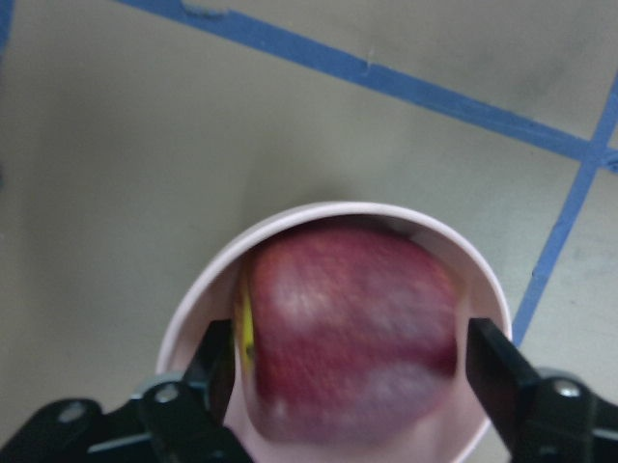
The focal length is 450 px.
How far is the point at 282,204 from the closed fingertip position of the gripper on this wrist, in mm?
60

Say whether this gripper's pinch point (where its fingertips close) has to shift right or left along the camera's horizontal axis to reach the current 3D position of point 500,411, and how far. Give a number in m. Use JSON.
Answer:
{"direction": "right", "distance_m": 0.038}

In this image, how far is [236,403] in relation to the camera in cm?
17.1

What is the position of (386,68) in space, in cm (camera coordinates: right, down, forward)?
(2.7, -6.3, 17.7)

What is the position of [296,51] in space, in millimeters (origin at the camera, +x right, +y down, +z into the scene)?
(-7, -67, 168)

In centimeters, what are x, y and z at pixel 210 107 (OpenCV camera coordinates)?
(-3.9, -4.6, 16.8)

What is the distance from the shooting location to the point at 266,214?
183 mm

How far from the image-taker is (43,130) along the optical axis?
0.159 m

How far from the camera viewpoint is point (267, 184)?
180 millimetres

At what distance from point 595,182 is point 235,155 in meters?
0.167

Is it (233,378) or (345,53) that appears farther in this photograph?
(345,53)

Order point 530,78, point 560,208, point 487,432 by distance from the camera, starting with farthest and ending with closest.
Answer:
point 487,432
point 560,208
point 530,78

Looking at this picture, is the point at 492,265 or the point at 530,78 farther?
the point at 492,265

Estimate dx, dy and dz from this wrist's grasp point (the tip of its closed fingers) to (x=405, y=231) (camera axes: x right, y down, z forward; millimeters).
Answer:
(26, -38, 31)

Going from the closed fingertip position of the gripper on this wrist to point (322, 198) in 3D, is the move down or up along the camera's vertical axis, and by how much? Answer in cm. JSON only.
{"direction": "up", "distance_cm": 5.2}

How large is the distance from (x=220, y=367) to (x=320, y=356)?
2.8 cm

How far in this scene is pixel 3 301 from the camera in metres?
0.172

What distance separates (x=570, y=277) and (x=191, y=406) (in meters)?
0.199

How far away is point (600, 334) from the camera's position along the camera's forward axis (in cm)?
23.9

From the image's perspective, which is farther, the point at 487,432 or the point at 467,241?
the point at 487,432

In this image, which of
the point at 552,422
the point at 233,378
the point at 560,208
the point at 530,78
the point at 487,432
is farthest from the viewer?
the point at 487,432

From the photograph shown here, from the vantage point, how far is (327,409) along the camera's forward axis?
0.438 feet

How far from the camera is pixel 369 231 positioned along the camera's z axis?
146mm

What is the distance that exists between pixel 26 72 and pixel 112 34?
0.032m

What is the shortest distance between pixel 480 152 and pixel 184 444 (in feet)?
0.542

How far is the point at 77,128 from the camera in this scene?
0.161 metres

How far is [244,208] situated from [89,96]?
0.068 m
